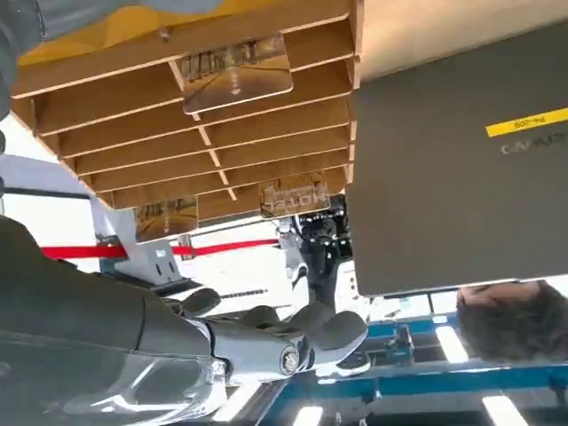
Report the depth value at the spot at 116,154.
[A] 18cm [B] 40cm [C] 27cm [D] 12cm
[C]
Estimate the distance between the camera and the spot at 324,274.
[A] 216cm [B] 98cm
[A]
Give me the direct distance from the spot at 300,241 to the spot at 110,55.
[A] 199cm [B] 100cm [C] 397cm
[A]
